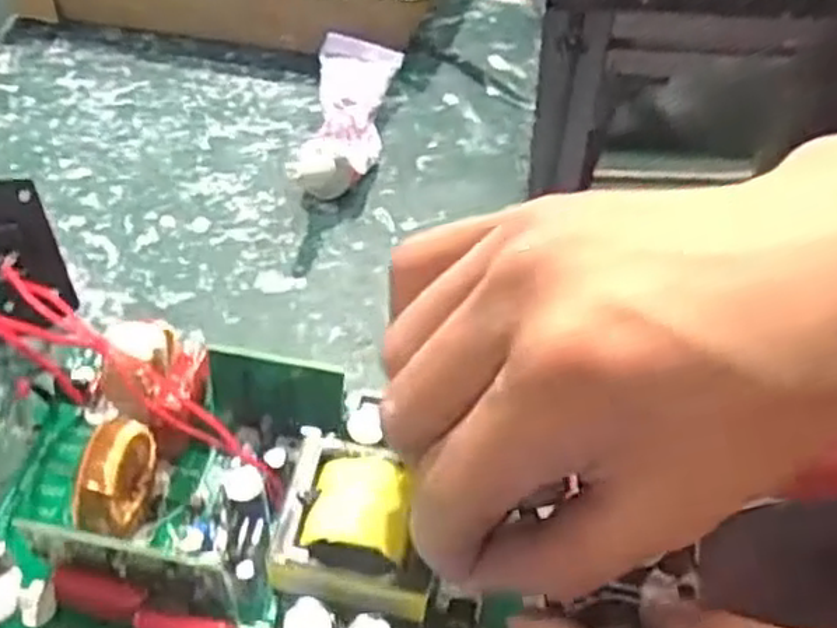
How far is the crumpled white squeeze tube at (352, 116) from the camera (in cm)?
39.7
